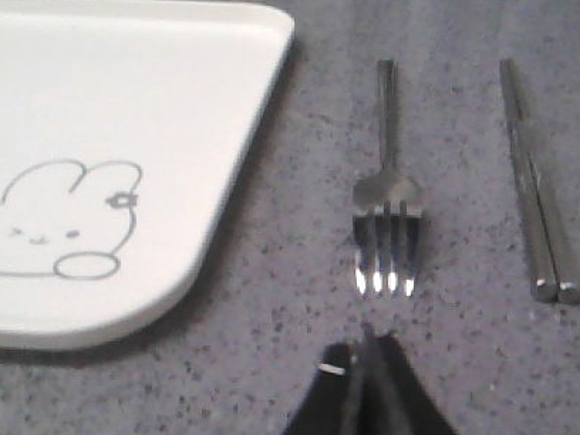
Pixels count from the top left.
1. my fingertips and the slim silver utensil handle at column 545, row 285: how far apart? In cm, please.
Close to 11.3 centimetres.
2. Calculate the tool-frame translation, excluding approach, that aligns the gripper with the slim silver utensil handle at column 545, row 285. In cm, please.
The gripper should go 5.5 centimetres right and 2.8 centimetres down.
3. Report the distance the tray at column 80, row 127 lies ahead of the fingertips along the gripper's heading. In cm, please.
19.8 centimetres ahead.
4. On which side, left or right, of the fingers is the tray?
Left, no doubt.
